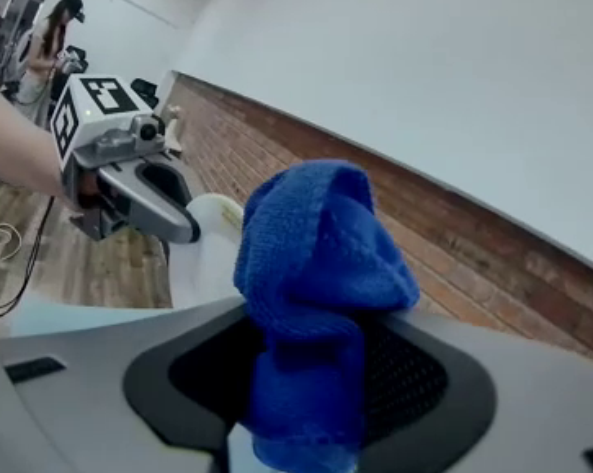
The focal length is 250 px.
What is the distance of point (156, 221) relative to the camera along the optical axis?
189 millimetres

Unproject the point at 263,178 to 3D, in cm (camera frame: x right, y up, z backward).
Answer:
(-15.6, 26.8, -113.5)

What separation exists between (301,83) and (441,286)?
2.665 ft

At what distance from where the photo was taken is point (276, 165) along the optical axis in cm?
107.4

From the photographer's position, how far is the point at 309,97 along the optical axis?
76.3 centimetres

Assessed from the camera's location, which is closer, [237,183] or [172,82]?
[237,183]

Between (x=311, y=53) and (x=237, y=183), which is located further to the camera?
(x=237, y=183)

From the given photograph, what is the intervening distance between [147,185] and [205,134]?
189.4 centimetres

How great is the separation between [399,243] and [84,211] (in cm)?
65.9

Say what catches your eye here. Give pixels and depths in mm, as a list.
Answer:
- cloth [312, 304]: 85 mm

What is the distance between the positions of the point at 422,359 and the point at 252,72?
4.582ft

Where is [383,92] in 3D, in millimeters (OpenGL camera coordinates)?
(229, 374, -551)

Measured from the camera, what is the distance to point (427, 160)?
46.8 cm

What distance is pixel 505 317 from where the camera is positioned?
0.45m

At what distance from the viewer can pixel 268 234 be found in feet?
0.25

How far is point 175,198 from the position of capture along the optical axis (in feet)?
0.77

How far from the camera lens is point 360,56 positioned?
24.02 inches

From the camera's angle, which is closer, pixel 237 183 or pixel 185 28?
pixel 237 183
